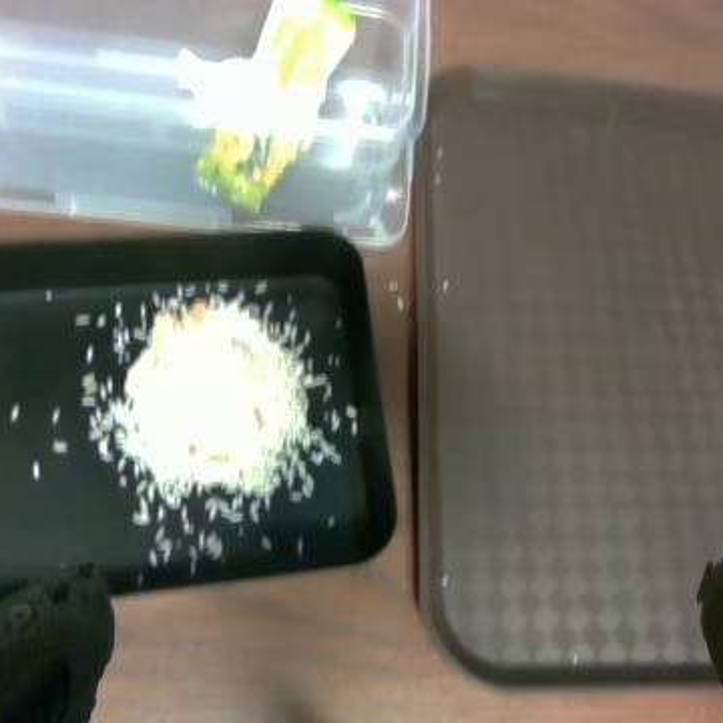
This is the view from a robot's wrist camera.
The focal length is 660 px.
(1) Is the gripper to the left of the dark brown serving tray at (653, 438) in the image? Reply YES or NO.
Solution: YES.
(2) What's the forward offset of the dark brown serving tray at (653, 438) from the fingertips along the tool axis? Roughly is fine.
Solution: The approach-axis offset between the TCP and the dark brown serving tray at (653, 438) is 263 millimetres.
